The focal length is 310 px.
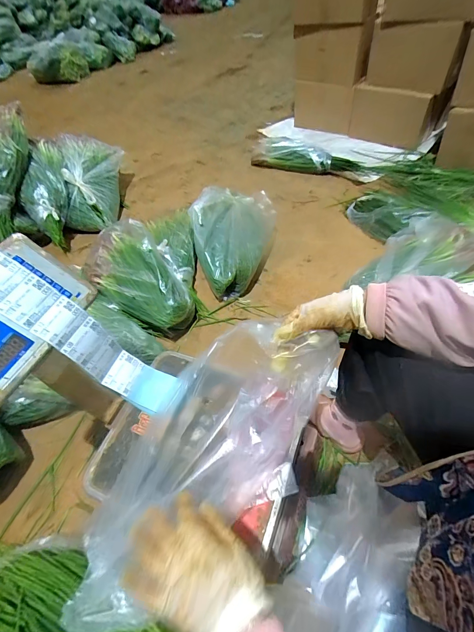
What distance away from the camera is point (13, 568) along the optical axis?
0.587 meters

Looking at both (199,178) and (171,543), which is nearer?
(171,543)

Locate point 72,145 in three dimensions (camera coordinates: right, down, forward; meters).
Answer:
(-0.721, -0.747, 1.357)

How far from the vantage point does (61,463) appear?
31.22 inches

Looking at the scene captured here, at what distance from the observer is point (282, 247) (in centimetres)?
116.4

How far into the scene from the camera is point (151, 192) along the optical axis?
1.571m

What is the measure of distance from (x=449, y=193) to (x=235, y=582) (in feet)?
4.671

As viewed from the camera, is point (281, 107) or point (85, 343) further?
point (281, 107)

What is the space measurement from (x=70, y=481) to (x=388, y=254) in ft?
3.460

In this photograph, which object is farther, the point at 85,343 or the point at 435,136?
the point at 435,136

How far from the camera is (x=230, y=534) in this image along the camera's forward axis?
324 millimetres

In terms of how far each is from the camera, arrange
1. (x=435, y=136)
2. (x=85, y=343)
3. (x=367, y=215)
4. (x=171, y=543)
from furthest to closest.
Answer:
(x=435, y=136)
(x=367, y=215)
(x=85, y=343)
(x=171, y=543)

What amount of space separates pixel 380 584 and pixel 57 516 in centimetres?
68.4

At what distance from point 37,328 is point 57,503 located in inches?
20.76

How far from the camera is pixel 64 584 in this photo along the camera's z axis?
54.1 cm

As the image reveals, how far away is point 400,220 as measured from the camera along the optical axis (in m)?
1.037

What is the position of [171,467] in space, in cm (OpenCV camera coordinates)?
(-10.9, 25.0, 51.3)

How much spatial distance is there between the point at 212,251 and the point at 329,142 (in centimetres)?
96.6

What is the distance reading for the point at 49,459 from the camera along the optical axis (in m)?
0.803

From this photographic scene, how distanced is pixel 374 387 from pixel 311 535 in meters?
0.341

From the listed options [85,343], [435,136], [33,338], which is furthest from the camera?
[435,136]

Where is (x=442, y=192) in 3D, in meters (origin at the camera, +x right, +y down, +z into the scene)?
(0.800, -0.483, 1.208)

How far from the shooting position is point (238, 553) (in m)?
0.305
